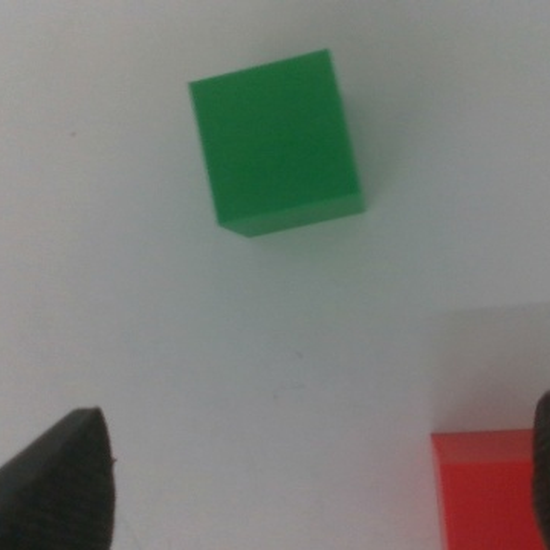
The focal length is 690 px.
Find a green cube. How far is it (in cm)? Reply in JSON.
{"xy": [268, 107], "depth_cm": 22.1}
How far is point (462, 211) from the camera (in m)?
0.27
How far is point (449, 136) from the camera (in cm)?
27.6
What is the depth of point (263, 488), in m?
0.28
